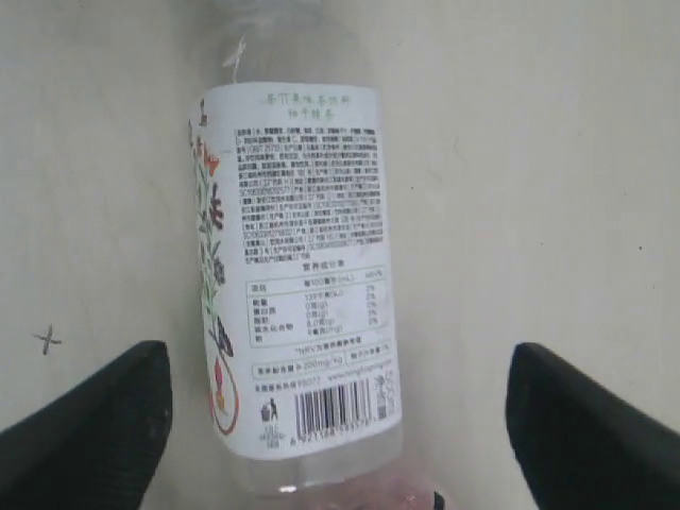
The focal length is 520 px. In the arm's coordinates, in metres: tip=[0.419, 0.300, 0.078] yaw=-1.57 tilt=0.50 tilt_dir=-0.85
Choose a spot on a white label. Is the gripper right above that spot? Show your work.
White label: pixel (303, 277)
Spot straight below the gripper: (289, 339)
Offset right in the image ≈ 0.005 m
Offset up in the image ≈ 0.018 m
Image right, in the arm's axes = (cos(yaw), sin(yaw)) = (cos(-1.57), sin(-1.57)) = (0.001, -1.000)
Image up, in the arm's axes = (-sin(yaw), cos(yaw)) = (1.000, 0.001)
Move = offset right · image right + offset up · image up = 0.005 · (0.001, -1.000) + 0.018 · (1.000, 0.001) = (0.018, -0.005) m
Target = tip + move = (0.419, 0.300) + (0.018, -0.005) = (0.437, 0.295) m
Length of the move = √(0.018² + (-0.005)²) = 0.019 m
Lined up (within 0.02 m)? 0.019 < 0.02, so yes
